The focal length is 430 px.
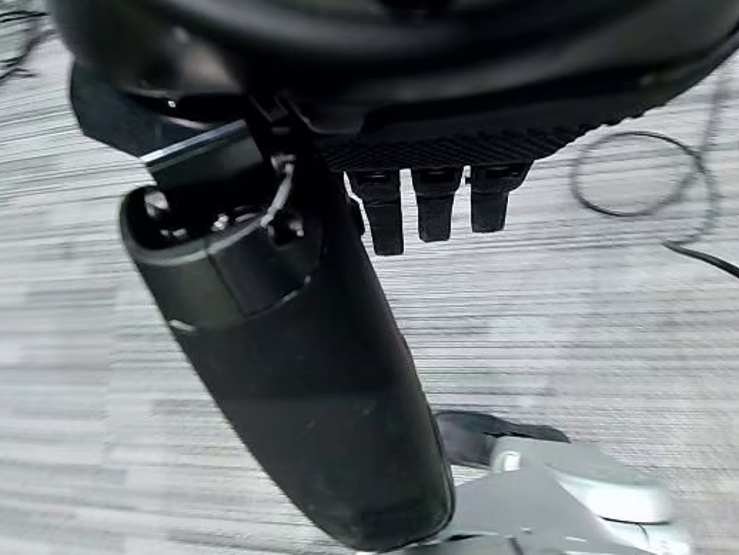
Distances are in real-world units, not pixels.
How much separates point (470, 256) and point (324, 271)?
0.580 metres

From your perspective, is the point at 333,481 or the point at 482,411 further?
the point at 482,411

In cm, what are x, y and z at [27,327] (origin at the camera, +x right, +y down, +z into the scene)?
(-64.1, 9.3, 83.3)

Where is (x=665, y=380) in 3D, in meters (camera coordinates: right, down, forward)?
(0.383, 0.132, 0.548)

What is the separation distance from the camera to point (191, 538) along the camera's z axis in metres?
0.686

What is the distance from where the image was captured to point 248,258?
64 millimetres

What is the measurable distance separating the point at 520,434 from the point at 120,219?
607 mm

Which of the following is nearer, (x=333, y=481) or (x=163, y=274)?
(x=163, y=274)

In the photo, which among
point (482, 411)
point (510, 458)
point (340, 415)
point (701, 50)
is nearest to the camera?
point (701, 50)

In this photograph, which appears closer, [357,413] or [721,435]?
[357,413]

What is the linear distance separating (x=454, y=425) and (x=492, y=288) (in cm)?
19.8

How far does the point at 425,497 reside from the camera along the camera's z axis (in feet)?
0.337

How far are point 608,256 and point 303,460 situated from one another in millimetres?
604

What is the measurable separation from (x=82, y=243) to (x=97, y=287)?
0.096 metres

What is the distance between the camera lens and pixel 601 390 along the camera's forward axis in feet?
1.849

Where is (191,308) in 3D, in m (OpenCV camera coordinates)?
(-0.027, 0.005, 0.067)

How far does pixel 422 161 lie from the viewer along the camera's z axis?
0.075 meters

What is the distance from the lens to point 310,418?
81 mm

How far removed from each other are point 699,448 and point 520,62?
2.197 feet

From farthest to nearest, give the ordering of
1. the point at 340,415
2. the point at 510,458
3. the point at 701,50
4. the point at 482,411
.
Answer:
the point at 482,411 > the point at 510,458 > the point at 340,415 > the point at 701,50

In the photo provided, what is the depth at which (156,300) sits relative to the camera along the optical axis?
0.068 m

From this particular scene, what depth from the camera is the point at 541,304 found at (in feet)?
1.949

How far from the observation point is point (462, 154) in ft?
0.237
